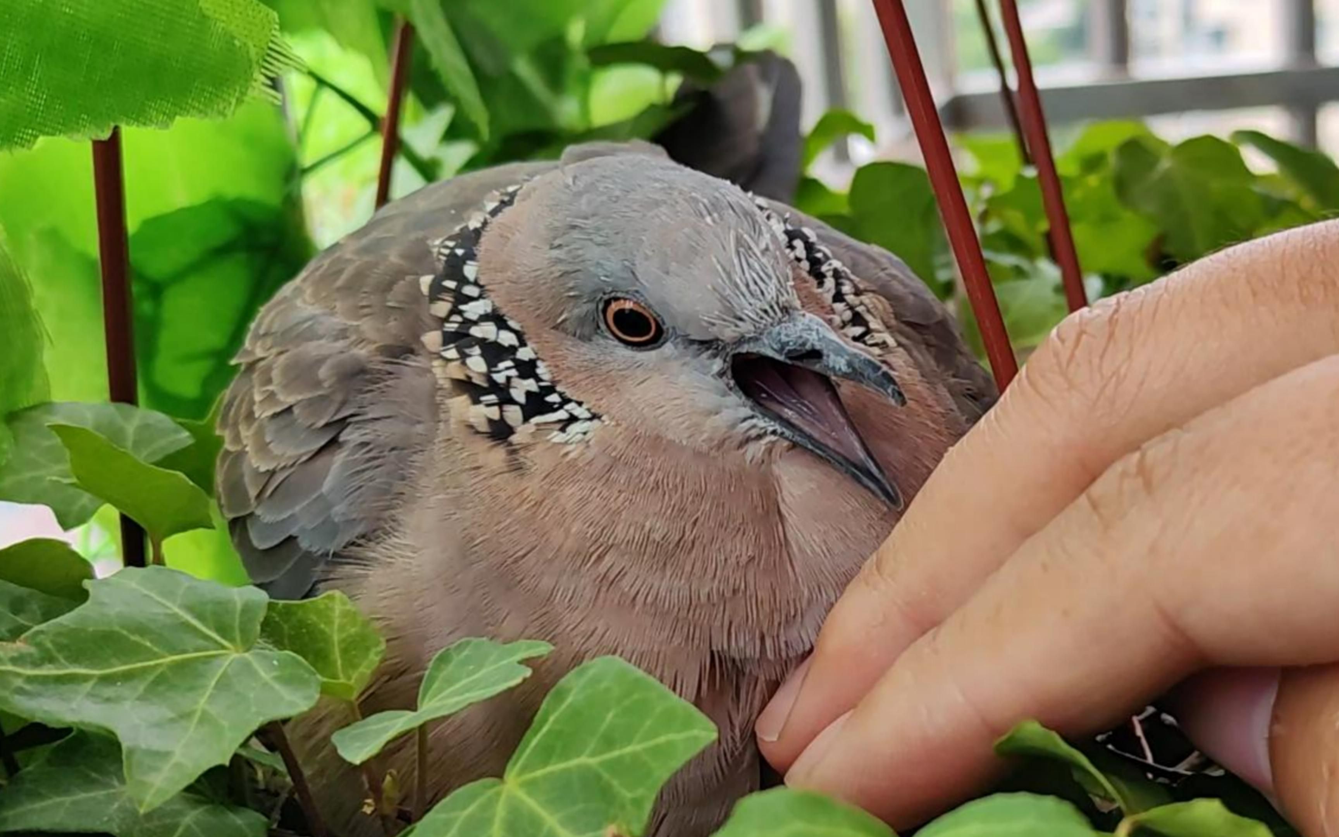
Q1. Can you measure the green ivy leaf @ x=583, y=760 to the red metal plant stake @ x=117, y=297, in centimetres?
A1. 12.6 cm

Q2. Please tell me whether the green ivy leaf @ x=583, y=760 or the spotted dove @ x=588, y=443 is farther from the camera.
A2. the spotted dove

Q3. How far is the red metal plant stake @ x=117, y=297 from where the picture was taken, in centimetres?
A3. 31.4 cm

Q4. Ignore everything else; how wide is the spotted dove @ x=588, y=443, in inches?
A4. 4.9 in

